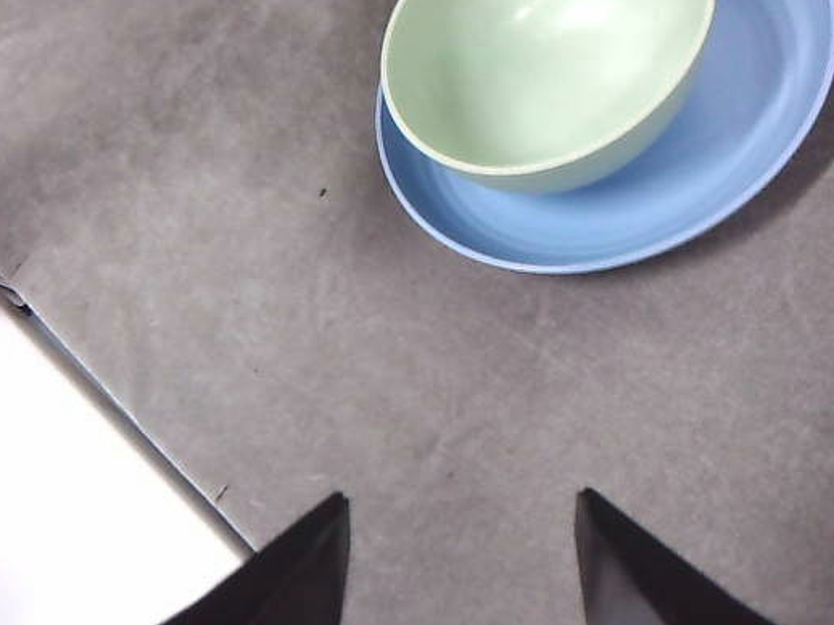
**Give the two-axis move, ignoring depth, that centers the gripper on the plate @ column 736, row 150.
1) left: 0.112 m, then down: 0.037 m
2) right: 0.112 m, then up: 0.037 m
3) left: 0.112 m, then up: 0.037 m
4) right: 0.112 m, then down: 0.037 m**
2)

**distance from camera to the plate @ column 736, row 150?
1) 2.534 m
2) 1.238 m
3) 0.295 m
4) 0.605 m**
3)

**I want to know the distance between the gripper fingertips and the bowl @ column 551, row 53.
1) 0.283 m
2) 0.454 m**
1)

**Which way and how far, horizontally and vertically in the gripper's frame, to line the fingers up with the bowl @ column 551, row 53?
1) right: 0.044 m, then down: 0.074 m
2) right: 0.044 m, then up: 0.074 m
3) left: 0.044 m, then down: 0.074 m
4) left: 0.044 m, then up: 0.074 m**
2)

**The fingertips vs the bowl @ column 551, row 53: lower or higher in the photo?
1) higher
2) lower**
2)

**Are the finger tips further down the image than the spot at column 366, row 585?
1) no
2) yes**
1)

